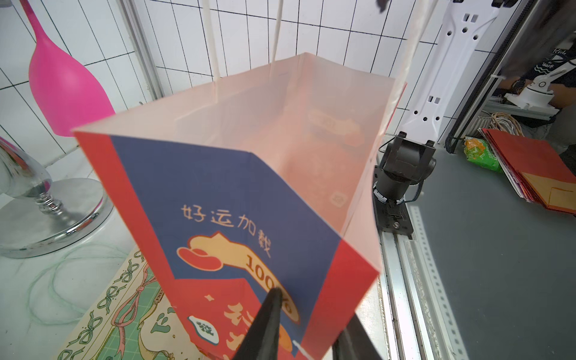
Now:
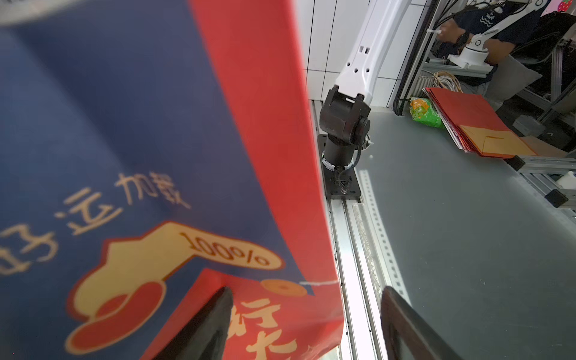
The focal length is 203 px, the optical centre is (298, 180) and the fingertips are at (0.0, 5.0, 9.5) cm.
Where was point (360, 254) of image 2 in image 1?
[413, 293]
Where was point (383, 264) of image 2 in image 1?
[437, 307]
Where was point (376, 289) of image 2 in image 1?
[431, 332]
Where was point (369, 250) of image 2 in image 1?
[422, 290]
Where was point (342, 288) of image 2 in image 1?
[394, 324]
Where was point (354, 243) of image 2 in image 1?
[406, 280]
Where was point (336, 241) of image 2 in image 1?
[387, 274]
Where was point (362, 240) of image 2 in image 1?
[414, 278]
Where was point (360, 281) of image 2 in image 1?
[413, 321]
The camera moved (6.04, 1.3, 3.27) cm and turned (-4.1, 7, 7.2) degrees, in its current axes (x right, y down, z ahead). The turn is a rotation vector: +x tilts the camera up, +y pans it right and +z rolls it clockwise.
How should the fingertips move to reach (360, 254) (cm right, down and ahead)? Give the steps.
Match in image 1: (413, 293)
Lens distortion: small
With the camera's turn undone = (413, 293) rotated by (4.1, -7, -7.2) degrees = (390, 256)
Disparity in x = 390 - 360 = 30 px
Pixels from centre = 390 - 298 = 92 px
Depth = (focal length * move right - pixels from centre * move ahead) / disparity = (203 * 6.04 - 92 * 3.27) / 30 = (1226.12 - 300.84) / 30 = 925.28 / 30 = 30.8 cm
Right of the camera ~ 9.4 cm
Down from the camera ~ 10.4 cm
Offset = (right, down, depth) - fingertips = (9.4, 10.4, 30.8) - (0.0, 5.0, 9.5) = (9.4, 5.4, 21.3) cm
Between the fingers? no
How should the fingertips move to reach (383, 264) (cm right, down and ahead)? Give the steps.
Match in image 1: (437, 307)
Lens distortion: small
With the camera's turn undone = (437, 307) rotated by (4.1, -7, -7.2) degrees = (411, 265)
Disparity in x = 411 - 383 = 28 px
Pixels from centre = 411 - 298 = 113 px
Depth = (focal length * move right - pixels from centre * move ahead) / disparity = (203 * 6.04 - 113 * 3.27) / 28 = (1226.12 - 369.51) / 28 = 856.61 / 28 = 30.6 cm
Right of the camera ~ 12.9 cm
Down from the camera ~ 11.8 cm
Offset = (right, down, depth) - fingertips = (12.9, 11.8, 30.6) - (0.0, 5.0, 9.5) = (12.9, 6.8, 21.1) cm
Between the fingers? no
